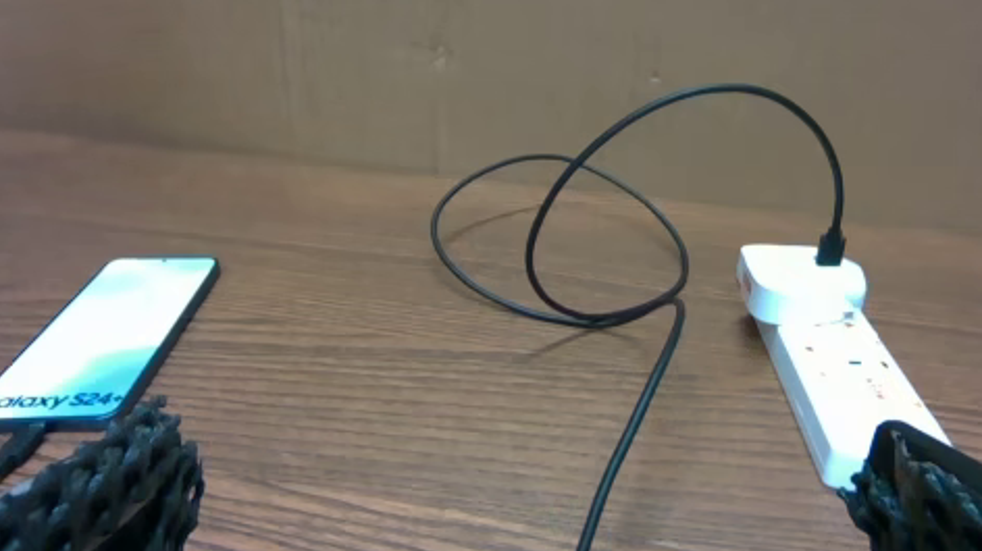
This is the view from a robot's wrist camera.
### Does the phone at pixel <80, 373> sit on the left-hand side of the gripper in this picture?
yes

### how much further does the gripper need to advance to be level with the phone at pixel <80, 373>
[cm] Answer in a sentence.
Projected onto the approach axis, the distance from the fingertips to the phone at pixel <80, 373> comes to 21.6 cm.

